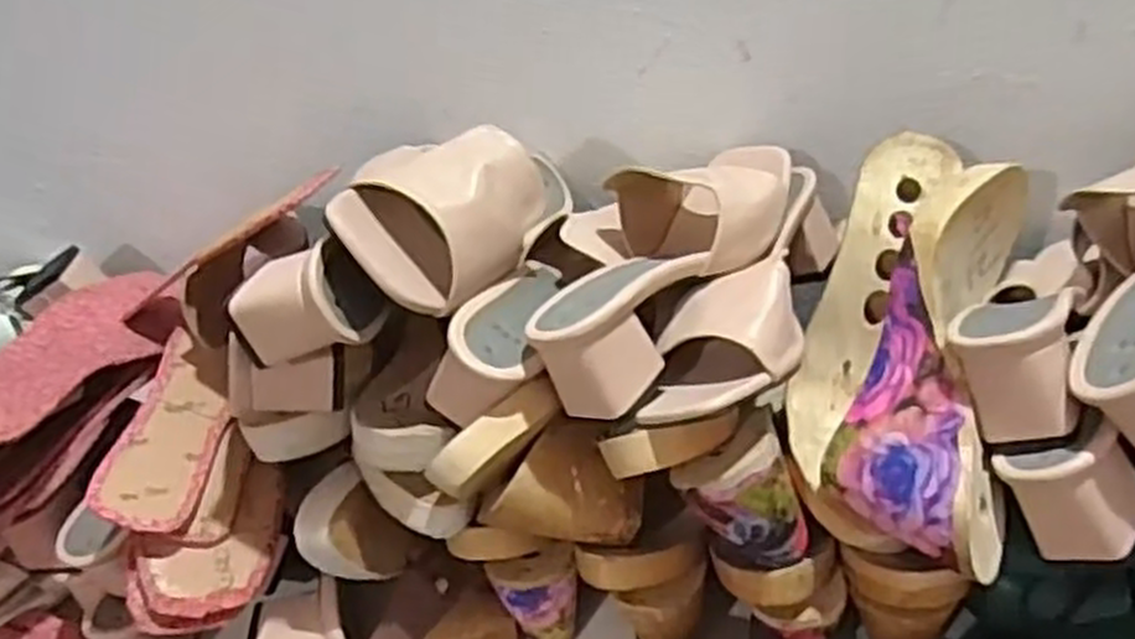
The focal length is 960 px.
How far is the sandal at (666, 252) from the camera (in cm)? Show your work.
Edge pixels: (784, 149), (564, 408)
Physical size across the line of sight ≈ 20.2 cm
Apparent size = sqrt((784 - 564)^2 + (408 - 149)^2) = 340 px
Distance = focal length * physical size / apparent size = 960 * 20.2 / 340 = 57.0 cm
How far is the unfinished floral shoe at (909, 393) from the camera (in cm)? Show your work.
Edge pixels: (920, 134), (889, 553)
Physical size across the line of sight ≈ 24.1 cm
Apparent size = sqrt((920 - 889)^2 + (553 - 134)^2) = 420 px
Distance = focal length * physical size / apparent size = 960 * 24.1 / 420 = 55.1 cm
